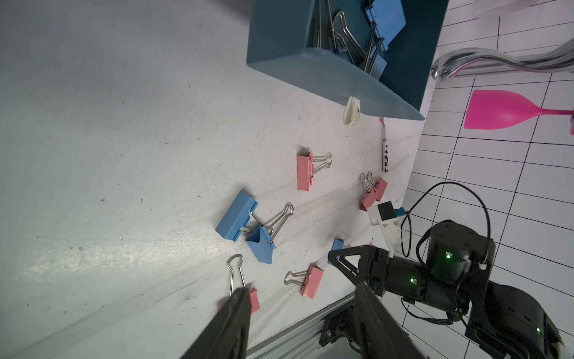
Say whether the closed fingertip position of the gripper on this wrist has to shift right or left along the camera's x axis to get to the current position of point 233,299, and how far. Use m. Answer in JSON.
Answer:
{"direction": "left", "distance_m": 0.026}

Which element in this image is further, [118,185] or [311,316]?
[311,316]

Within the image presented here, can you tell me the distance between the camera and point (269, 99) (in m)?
0.242

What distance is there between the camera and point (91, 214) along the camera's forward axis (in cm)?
15.3

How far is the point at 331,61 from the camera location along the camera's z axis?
10.1cm

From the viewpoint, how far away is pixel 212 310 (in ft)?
0.817

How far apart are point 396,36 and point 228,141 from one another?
222 millimetres

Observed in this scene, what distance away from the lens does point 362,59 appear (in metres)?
0.211

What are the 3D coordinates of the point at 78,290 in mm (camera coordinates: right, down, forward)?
(-171, 81, 158)

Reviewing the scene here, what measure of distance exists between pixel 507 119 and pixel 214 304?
0.631m

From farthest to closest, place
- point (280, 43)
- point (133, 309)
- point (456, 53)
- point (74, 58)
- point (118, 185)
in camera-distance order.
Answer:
point (456, 53)
point (133, 309)
point (118, 185)
point (74, 58)
point (280, 43)

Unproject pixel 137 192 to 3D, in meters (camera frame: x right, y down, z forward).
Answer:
(-0.135, 0.010, 0.170)

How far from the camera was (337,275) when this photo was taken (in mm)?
471

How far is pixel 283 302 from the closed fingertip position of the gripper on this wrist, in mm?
294

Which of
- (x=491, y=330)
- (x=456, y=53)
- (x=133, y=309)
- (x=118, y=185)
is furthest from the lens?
(x=456, y=53)

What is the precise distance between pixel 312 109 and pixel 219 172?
161 mm

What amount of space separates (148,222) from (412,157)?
0.714 metres

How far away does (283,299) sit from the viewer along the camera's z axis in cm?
34.7

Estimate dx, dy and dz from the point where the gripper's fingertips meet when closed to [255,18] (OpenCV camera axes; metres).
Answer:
(-0.025, -0.143, 0.028)

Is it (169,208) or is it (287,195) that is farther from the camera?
(287,195)

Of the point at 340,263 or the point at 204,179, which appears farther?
the point at 340,263

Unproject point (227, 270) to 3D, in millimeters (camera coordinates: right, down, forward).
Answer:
(-87, 106, 253)

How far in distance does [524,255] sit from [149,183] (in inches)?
33.69

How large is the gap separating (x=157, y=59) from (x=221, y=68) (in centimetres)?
5.3

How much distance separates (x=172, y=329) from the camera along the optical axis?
0.218m

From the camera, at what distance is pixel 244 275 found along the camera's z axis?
27.4 cm

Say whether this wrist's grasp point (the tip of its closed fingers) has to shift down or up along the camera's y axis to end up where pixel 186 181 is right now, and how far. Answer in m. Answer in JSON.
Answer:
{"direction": "up", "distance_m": 0.049}
